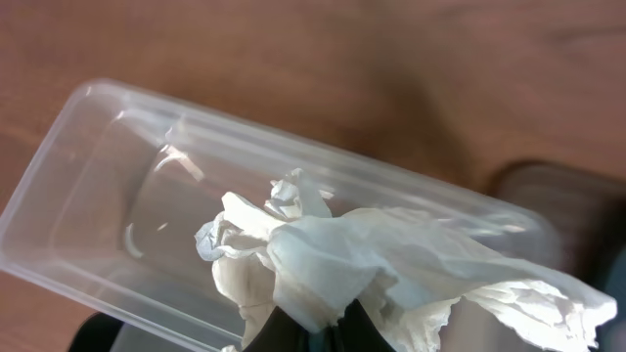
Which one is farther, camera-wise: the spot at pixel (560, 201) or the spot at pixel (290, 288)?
The spot at pixel (560, 201) is further.
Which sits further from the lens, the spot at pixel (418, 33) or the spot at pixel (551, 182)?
The spot at pixel (418, 33) is deeper.
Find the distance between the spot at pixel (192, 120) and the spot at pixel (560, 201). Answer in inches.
Straight line: 12.3 inches.
